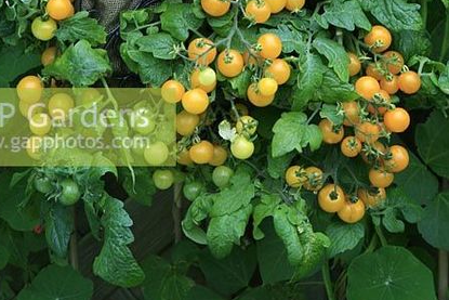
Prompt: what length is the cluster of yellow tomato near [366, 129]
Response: 0.20 metres.

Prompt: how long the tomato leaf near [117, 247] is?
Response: 0.09 metres.

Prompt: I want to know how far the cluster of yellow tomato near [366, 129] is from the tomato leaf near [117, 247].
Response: 0.28 metres.

